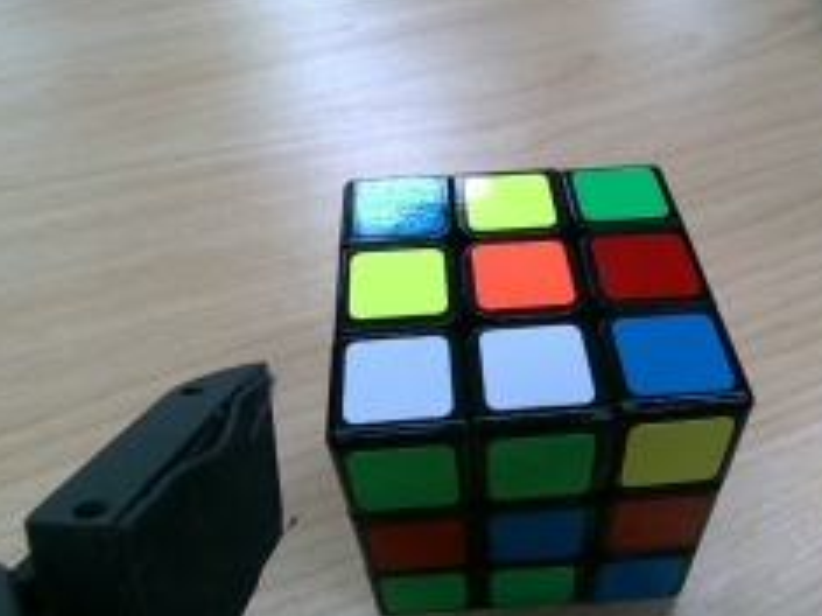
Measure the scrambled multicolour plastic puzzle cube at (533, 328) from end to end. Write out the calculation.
True size ≈ 7.5 cm
Endpoints: (524, 174), (549, 603)
Size in the image = √((549 - 524)² + (603 - 174)²) = 430 px
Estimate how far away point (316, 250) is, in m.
0.207
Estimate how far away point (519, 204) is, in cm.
11.5
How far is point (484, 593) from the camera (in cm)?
13.5
